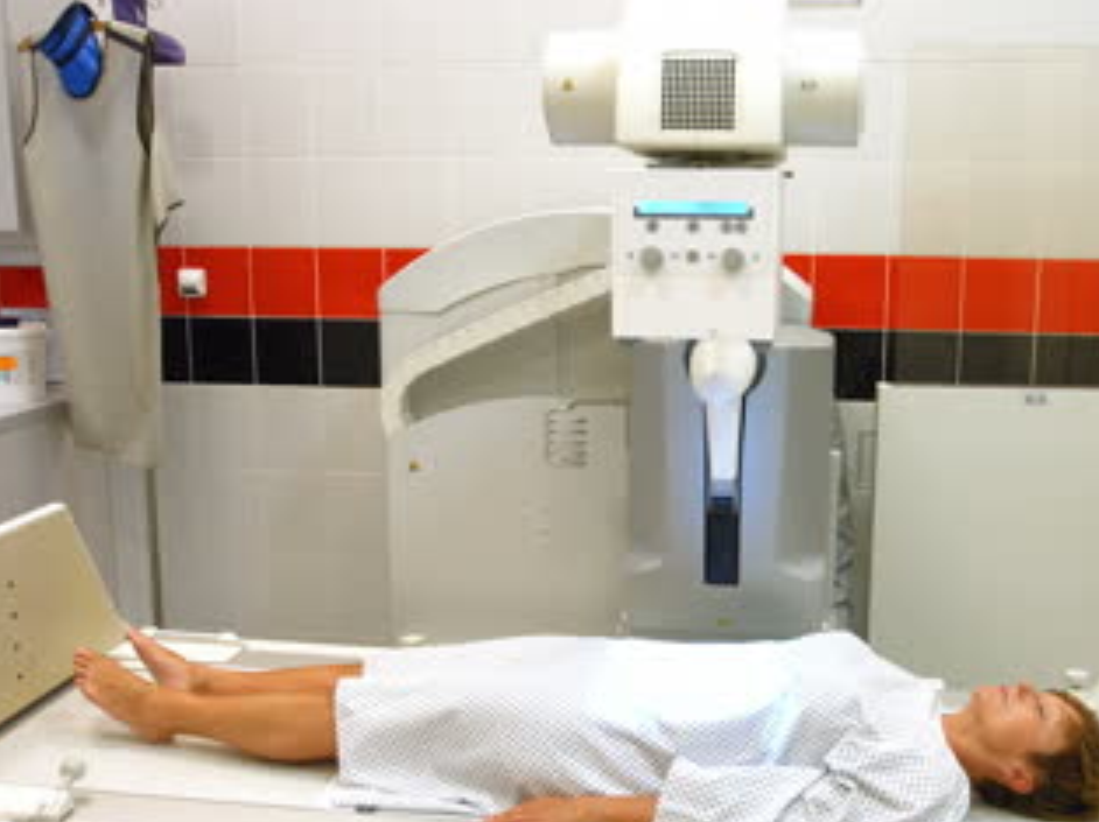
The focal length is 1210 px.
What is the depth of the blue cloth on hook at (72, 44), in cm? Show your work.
Endpoints: (54, 19), (99, 83)
Physical span ≈ 17.6 cm
Span in pixels = √((99 - 54)² + (83 - 19)²) = 78 px
Depth = focal length · physical span / span in pixels = 1210 · 17.6 / 78 = 273.0 cm
